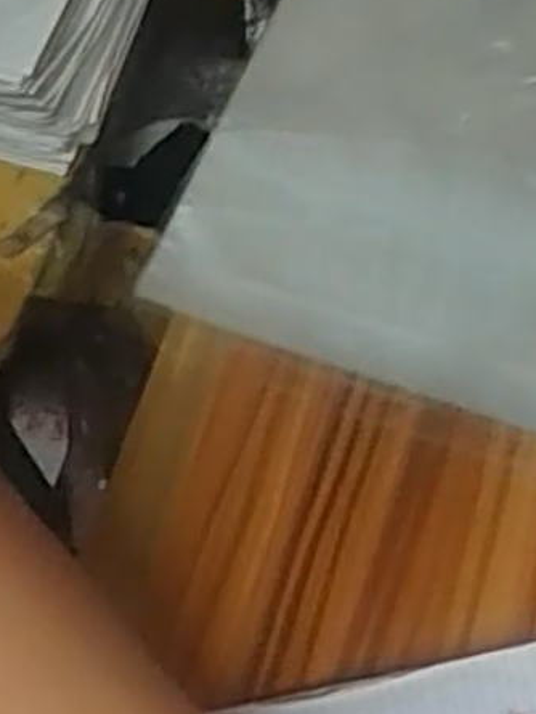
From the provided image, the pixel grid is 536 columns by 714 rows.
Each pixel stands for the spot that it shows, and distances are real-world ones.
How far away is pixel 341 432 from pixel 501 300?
87 millimetres

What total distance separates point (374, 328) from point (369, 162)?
73mm

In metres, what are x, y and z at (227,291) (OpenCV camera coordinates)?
(-0.017, -0.027, 0.489)

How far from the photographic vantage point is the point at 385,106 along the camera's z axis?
0.51 meters

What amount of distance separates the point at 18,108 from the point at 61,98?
1.9 centimetres

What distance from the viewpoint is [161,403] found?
1.522 ft

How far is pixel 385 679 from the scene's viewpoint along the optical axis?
402mm

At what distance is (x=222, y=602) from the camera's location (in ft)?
1.41

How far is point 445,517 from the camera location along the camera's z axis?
17.31 inches

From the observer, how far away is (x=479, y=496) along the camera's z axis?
1.448 ft

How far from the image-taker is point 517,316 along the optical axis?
472 mm

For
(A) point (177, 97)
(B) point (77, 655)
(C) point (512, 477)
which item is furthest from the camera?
(A) point (177, 97)

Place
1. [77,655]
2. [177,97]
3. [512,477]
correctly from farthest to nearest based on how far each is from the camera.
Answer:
1. [177,97]
2. [512,477]
3. [77,655]

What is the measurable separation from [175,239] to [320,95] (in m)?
0.09

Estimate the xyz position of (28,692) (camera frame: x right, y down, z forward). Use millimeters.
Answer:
(-61, 85, 292)

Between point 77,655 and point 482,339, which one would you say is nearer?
point 77,655

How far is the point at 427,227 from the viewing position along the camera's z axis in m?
0.49

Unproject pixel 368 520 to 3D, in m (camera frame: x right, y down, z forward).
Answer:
(0.038, 0.062, 0.440)

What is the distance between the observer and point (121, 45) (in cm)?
50.9

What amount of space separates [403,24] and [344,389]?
0.17m

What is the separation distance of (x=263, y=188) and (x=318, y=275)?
4.6 centimetres

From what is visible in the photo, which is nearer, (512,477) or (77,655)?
(77,655)
